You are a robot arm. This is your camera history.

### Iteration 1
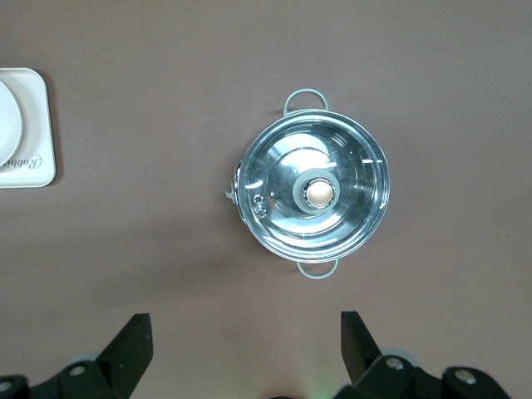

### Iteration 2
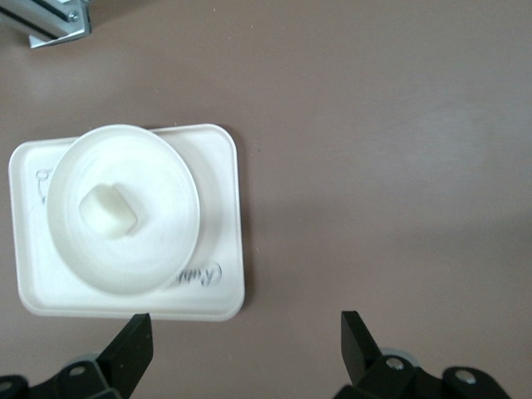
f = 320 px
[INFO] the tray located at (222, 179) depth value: 0.36 m
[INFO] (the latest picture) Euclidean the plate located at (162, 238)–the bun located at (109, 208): 0.07 m
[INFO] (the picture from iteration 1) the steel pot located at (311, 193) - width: 0.24 m
